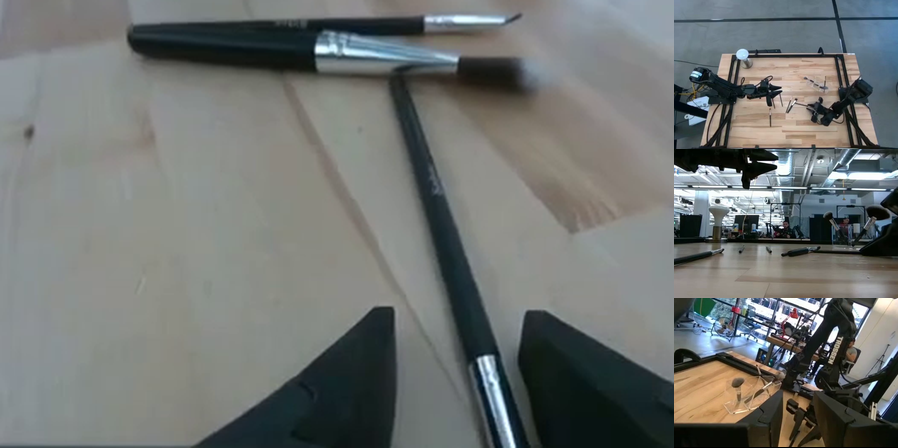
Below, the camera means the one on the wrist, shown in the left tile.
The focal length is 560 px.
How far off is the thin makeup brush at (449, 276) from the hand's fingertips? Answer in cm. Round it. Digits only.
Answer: 2
